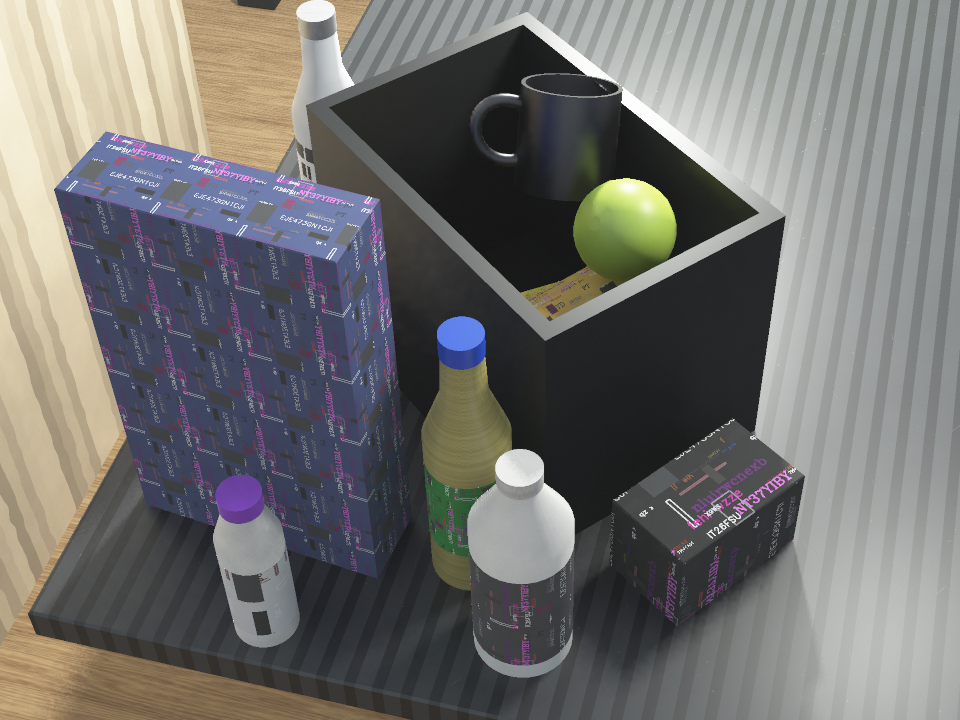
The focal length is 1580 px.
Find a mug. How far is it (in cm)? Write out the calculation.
Position in the image: (557, 134)
Edges: (468, 127), (617, 142)
Apparent size = √((617 − 468)² + (142 − 127)²) = 150 px
Real size ≈ 10.9 cm
Distance = focal length × real size / apparent size = 1580 × 10.9 / 150 = 114.8 cm
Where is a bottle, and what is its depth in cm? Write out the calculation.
Position in the image: (254, 564)
Edges: (220, 568), (287, 553)
Apparent size = √((287 − 220)² + (568 − 553)²) = 69 px
Real size ≈ 4.4 cm
Distance = focal length × real size / apparent size = 1580 × 4.4 / 69 = 100.8 cm
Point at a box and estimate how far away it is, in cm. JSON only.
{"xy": [246, 340], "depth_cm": 100.1}
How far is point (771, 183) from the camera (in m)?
1.427
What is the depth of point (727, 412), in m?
1.184
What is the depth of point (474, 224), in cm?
134.0
